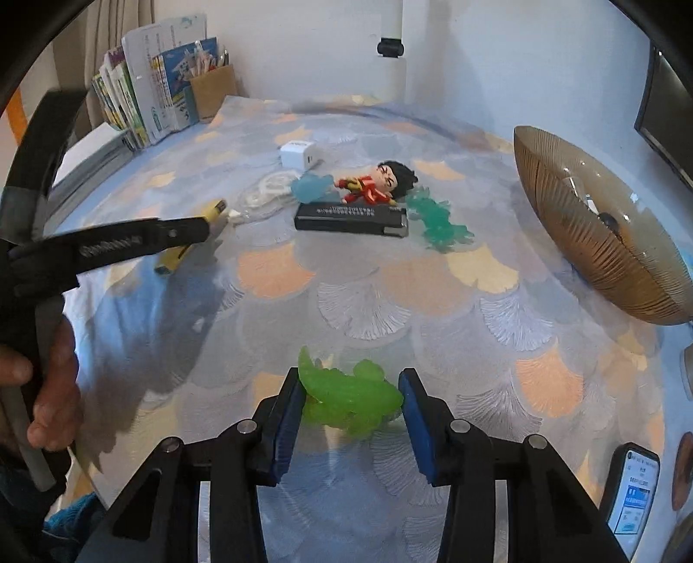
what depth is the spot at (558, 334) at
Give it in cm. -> 13.9 centimetres
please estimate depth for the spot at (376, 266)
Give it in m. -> 0.171 metres
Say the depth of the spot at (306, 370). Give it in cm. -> 11.3 centimetres
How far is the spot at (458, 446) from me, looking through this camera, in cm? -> 6.7 centimetres
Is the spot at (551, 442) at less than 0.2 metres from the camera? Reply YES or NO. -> YES
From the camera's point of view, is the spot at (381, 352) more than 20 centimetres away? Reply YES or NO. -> NO
